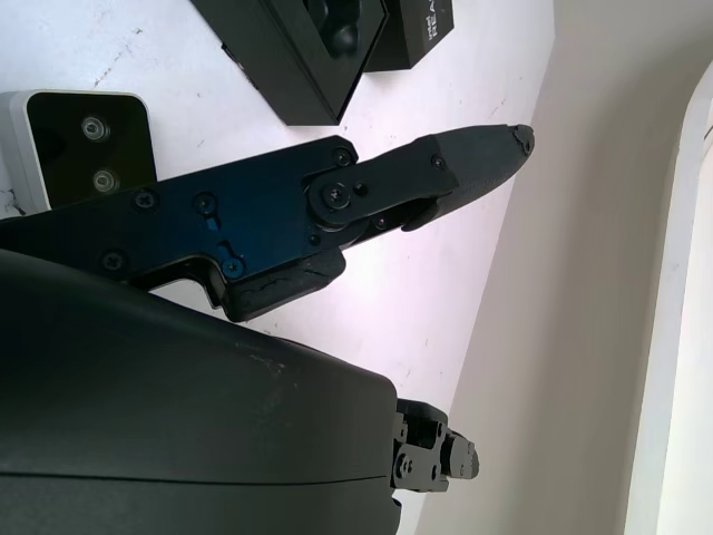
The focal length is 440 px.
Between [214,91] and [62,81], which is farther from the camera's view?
[214,91]

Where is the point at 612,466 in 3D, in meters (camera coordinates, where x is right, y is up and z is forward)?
(0.406, -0.326, 0.715)

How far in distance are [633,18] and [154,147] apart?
1254 mm

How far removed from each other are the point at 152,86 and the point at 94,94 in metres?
0.04

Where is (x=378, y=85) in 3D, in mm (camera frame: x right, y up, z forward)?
(10, 145, 347)

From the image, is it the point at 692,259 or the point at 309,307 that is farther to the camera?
the point at 692,259

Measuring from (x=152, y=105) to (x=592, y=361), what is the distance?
0.86m

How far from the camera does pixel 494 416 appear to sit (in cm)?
77.7

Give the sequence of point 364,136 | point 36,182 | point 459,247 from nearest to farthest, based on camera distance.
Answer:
1. point 36,182
2. point 364,136
3. point 459,247

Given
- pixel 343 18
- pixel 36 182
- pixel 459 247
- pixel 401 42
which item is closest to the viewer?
pixel 36 182

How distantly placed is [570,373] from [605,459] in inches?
6.14

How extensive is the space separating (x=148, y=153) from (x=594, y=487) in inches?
32.12

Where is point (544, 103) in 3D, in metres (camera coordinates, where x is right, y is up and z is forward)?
(0.393, 0.364, 0.958)

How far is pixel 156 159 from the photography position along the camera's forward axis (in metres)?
0.19

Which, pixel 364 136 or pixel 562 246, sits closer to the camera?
pixel 364 136

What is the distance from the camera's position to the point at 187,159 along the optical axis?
20.7cm

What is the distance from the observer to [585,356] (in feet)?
2.72

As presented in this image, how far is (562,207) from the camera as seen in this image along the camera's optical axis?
0.95 m

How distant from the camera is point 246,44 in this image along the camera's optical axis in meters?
0.20

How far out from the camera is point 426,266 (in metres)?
0.51

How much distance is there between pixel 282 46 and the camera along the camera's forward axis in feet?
0.64

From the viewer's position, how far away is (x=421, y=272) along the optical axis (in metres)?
0.51

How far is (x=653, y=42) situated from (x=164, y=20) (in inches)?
48.50
